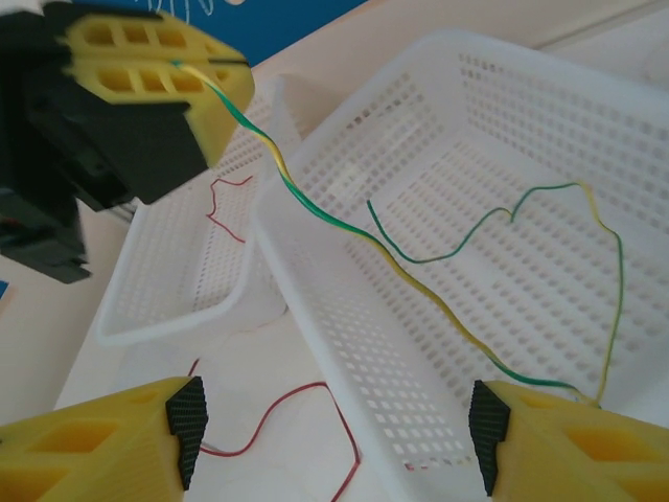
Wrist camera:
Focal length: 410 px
In the gripper frame, the vertical correction needed to align with the white basket @ <475, 119> is 0.5cm up.
